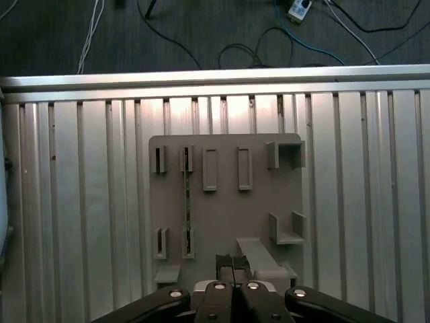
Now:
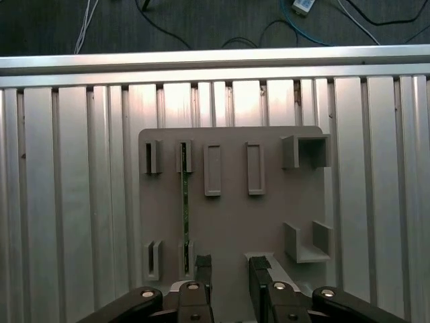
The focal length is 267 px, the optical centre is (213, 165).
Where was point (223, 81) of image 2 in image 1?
[218, 96]
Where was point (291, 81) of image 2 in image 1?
[275, 95]
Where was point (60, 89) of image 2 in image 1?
[84, 102]
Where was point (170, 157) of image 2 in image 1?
[175, 158]
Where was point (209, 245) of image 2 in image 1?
[207, 231]
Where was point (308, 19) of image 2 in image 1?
[302, 26]
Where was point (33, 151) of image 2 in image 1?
[61, 153]
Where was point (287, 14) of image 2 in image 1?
[283, 21]
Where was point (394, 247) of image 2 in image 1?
[360, 233]
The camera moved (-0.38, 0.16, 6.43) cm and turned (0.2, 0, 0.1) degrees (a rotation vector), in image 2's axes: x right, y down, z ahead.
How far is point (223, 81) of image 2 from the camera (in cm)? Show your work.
Match in image 1: (218, 96)
Lens distortion: small
With the camera's turn undone = (218, 96) rotated by (-0.2, 0, -0.1) degrees = (218, 97)
Shift in y = 97 - 81 = 16 px
Pixels from centre = 97 - 165 = -68 px
Depth = (focal length * move down - pixels from centre * move ahead) / shift = (267 * 0.16 - (-68) * 6.43) / 16 = (42.72 - (-437.24)) / 16 = 479.96 / 16 = 30.0 cm
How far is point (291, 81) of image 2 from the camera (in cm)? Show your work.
Match in image 1: (275, 95)
Lens distortion: small
With the camera's turn undone = (275, 95) rotated by (-0.2, 0, -0.1) degrees = (275, 96)
Shift in x = 275 - 291 = -16 px
Pixels from centre = 275 - 213 = 62 px
Depth = (focal length * move right - pixels from centre * move ahead) / shift = (267 * (-0.38) - 62 * 6.43) / (-16) = (-101.46 - 398.66) / (-16) = -500.12 / (-16) = 31.3 cm
